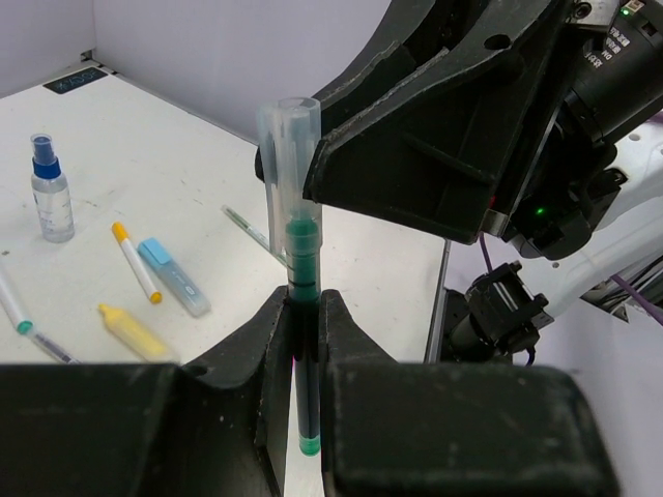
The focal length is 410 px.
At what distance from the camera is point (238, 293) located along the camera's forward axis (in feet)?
1.62

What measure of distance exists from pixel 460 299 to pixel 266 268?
28.9 centimetres

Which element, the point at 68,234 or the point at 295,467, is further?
the point at 68,234

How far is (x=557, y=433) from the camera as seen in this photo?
1.22 inches

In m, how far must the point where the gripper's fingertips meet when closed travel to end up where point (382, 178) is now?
0.06

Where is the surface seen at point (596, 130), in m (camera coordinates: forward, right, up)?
(0.209, 0.141, 0.063)

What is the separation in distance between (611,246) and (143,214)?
20.98 inches

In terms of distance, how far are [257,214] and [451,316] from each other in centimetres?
31.2

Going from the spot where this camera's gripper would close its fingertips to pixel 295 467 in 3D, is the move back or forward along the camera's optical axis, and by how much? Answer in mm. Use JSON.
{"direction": "forward", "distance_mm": 235}

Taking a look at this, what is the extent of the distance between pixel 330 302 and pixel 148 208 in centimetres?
48.0

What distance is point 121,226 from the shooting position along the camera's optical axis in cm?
49.7

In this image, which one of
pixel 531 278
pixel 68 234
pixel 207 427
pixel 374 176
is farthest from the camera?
pixel 68 234

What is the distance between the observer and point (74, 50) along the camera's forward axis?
2.354ft

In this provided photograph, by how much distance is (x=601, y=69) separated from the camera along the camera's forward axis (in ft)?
0.63

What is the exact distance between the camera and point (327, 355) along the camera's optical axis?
0.08 meters

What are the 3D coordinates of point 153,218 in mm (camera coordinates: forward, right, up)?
(529, -221, 43)

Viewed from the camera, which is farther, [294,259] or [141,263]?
[141,263]

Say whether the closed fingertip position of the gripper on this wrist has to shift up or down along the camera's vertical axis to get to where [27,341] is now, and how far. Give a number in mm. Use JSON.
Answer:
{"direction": "down", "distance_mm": 68}

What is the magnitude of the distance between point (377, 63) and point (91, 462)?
0.426 ft

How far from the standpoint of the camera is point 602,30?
0.458 feet

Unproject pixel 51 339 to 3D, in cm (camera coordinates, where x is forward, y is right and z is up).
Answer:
(38.9, -26.4, -8.4)

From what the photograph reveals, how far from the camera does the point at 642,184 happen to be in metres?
0.28

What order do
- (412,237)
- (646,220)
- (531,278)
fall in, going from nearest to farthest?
(646,220) < (531,278) < (412,237)

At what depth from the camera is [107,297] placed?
43.5 centimetres

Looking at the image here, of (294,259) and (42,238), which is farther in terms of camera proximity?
(42,238)

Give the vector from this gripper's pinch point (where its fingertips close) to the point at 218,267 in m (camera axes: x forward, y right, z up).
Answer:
(0.361, -0.127, -0.003)

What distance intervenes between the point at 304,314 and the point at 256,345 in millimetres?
34
